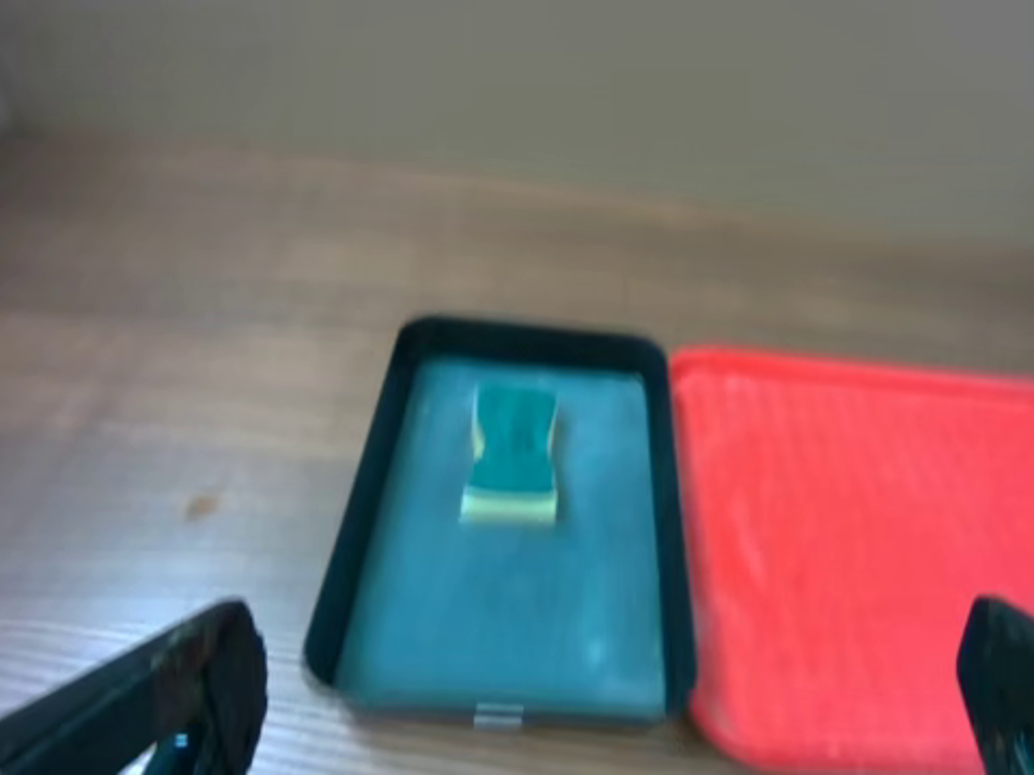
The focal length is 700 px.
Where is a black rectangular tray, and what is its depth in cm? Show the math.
Pixel: (485, 623)
Edges: (347, 508), (681, 542)
Size in the image = √((681 − 347)² + (542 − 508)²) = 336 px
Physical size ≈ 18.7 cm
Distance from the camera = focal length × physical size ÷ size in the image = 700 × 18.7 ÷ 336 = 39.0 cm
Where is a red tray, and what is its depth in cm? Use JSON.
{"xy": [897, 487], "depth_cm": 48.3}
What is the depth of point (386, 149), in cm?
68.6
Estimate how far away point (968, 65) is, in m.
0.625
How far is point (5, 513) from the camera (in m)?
0.382
